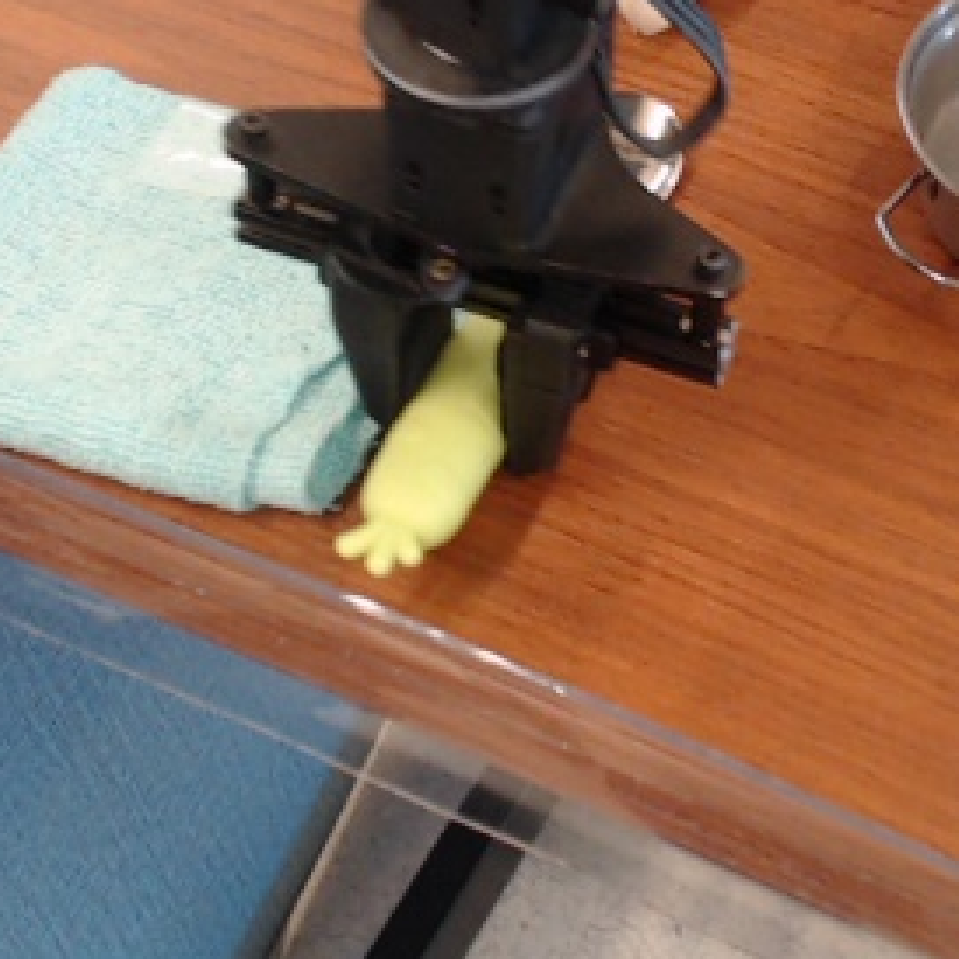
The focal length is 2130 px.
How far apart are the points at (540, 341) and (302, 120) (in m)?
0.064
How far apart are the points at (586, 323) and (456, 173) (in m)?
0.040
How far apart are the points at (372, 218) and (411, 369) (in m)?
0.051
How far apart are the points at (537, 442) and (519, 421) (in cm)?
0.7
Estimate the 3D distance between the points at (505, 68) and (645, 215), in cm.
5.5
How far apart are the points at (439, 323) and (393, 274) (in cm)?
4.3
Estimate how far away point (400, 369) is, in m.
0.434
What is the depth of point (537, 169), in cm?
38.3
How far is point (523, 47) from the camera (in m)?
0.359
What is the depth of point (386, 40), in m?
0.363
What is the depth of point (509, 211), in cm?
38.5
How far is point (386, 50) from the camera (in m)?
0.362
